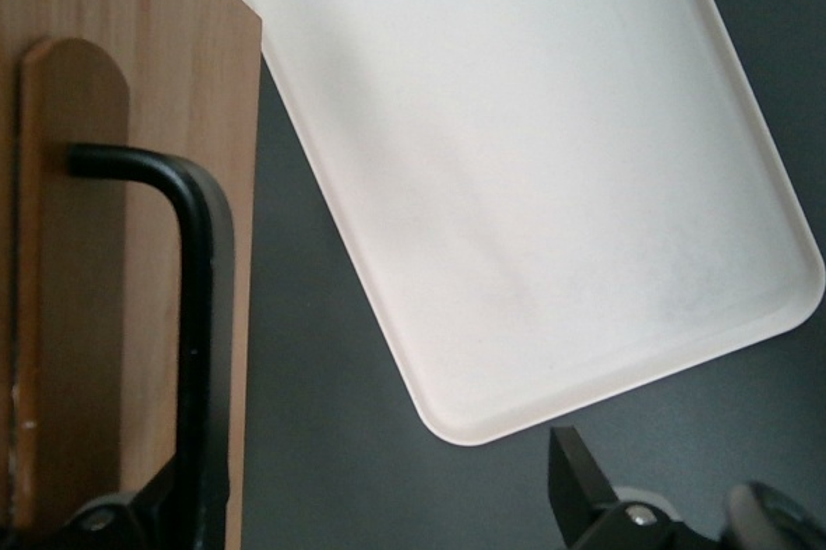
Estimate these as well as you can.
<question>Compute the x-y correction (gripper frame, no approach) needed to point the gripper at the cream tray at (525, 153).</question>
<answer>It's 7.8 cm to the right and 9.1 cm up.</answer>
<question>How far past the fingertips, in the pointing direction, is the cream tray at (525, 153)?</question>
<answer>I'd say 20.7 cm.</answer>
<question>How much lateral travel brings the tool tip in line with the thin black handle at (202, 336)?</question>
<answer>Close to 3.5 cm to the left.</answer>
